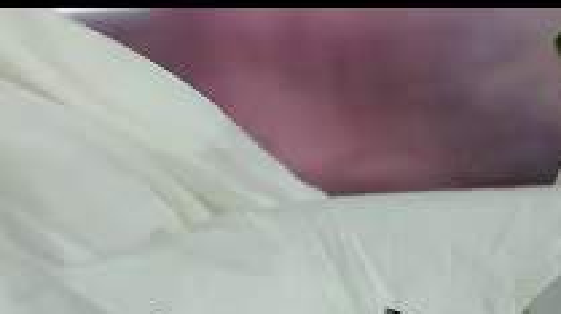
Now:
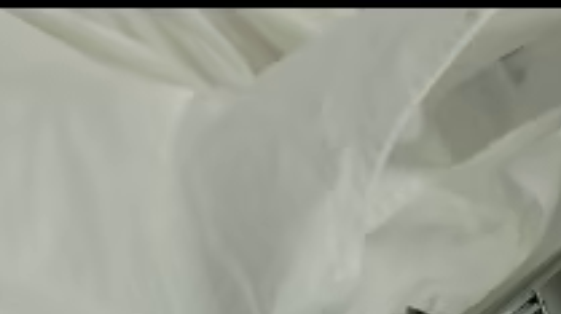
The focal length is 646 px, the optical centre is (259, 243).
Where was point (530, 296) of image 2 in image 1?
out of view
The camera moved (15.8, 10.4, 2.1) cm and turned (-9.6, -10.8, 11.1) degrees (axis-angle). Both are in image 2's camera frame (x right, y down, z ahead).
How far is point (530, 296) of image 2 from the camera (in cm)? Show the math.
Match in image 1: out of view, so can't triangulate
Estimated depth ≈ 50.9 cm
